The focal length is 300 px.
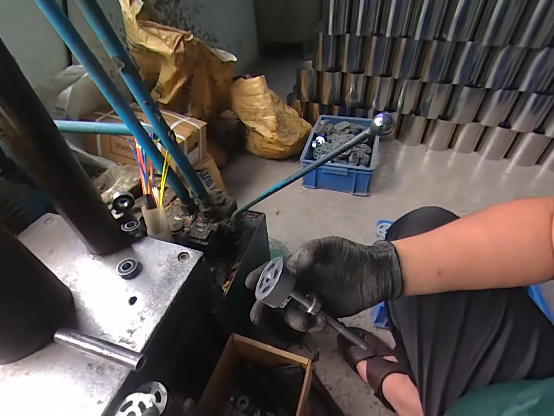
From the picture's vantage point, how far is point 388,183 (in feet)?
4.576

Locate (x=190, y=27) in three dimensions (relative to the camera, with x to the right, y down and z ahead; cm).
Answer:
(-49.2, -102.3, 169.4)

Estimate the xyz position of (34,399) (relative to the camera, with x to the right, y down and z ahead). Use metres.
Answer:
(-0.316, 0.249, 0.388)

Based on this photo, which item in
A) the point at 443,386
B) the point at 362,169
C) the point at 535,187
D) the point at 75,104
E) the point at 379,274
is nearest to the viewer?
the point at 379,274

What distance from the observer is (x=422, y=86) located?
1391 mm

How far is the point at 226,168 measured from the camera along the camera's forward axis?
141.5cm

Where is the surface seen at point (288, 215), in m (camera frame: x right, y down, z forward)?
(0.046, 0.032, 1.211)

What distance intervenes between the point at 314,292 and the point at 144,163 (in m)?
0.475

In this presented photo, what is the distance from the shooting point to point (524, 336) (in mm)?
383

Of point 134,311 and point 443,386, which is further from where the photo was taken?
point 134,311

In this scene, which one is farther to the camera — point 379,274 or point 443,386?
point 443,386

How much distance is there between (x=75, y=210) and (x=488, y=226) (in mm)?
596

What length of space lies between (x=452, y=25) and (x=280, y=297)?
1.424 meters

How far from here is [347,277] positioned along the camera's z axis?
1.103 feet

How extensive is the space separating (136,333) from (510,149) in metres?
1.710

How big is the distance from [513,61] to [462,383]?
135.0 cm

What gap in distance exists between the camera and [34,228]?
1.986 ft

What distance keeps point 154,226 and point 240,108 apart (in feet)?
2.680

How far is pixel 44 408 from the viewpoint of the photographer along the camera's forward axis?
381 mm

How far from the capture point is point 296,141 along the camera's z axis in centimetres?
133.7

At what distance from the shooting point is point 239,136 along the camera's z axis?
5.061 ft

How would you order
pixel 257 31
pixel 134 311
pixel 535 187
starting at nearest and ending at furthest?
pixel 134 311 < pixel 535 187 < pixel 257 31

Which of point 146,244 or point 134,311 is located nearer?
point 134,311
